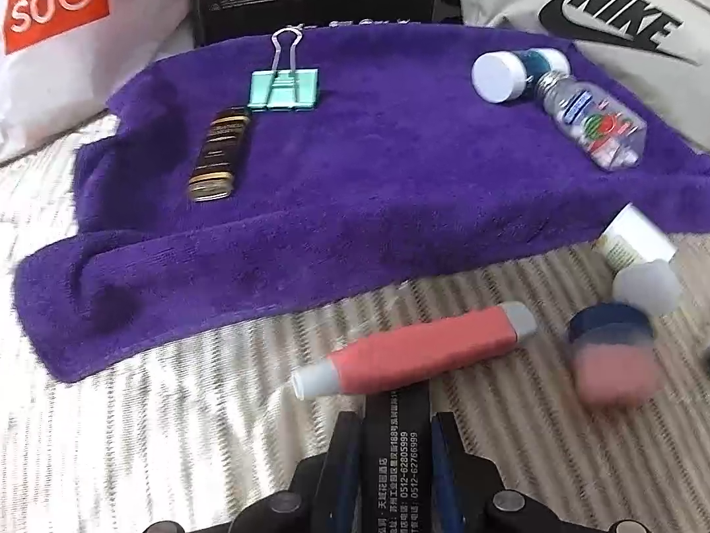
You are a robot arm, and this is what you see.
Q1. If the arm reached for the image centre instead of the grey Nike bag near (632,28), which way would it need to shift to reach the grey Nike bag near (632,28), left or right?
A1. Right.

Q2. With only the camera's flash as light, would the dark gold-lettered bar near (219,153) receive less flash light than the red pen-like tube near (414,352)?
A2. Yes.

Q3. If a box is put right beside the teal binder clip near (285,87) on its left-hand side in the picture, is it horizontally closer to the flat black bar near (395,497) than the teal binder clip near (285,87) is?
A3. No.

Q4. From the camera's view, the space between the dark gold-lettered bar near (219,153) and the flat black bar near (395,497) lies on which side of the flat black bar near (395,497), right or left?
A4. Left.

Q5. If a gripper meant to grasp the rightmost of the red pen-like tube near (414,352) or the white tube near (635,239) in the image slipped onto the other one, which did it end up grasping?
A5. The red pen-like tube.

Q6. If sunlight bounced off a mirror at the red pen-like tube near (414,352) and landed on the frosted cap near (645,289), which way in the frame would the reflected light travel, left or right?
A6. Right.

